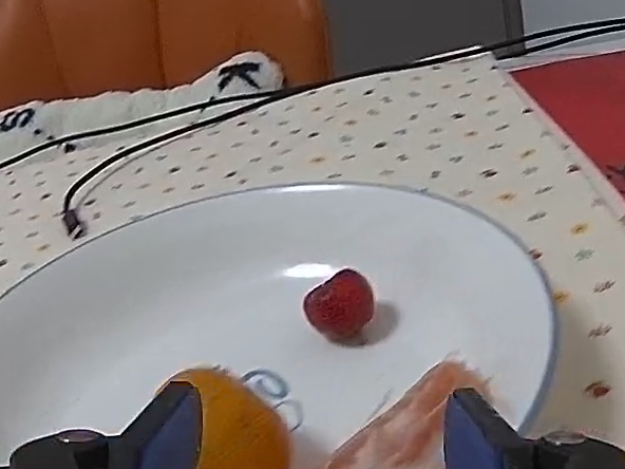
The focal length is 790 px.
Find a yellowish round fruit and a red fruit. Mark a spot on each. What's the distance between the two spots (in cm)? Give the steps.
Yellowish round fruit: pixel (246, 442), depth: about 20.1 cm
Red fruit: pixel (340, 308), depth: about 27.1 cm
Offset in the image plane: about 3.8 cm
Depth offset = 27.1 - 20.1 = 7.0 cm
Straight-line distance = sqrt(offset in the image plane^2 + depth offset^2) = sqrt(3.8^2 + 7.0^2) = 8.0 cm
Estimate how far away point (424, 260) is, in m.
0.28
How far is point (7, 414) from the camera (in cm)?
25.8
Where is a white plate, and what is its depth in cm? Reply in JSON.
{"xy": [193, 284], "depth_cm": 31.7}
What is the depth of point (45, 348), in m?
0.29
